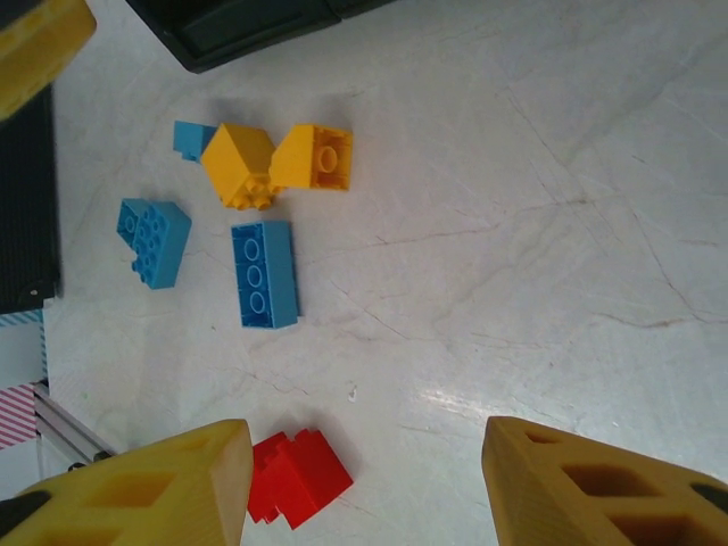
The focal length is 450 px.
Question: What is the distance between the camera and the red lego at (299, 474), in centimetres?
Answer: 25.3 cm

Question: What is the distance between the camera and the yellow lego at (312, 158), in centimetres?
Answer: 22.1 cm

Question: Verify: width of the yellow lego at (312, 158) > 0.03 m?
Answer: yes

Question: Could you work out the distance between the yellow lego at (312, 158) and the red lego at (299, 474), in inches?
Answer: 6.9 in

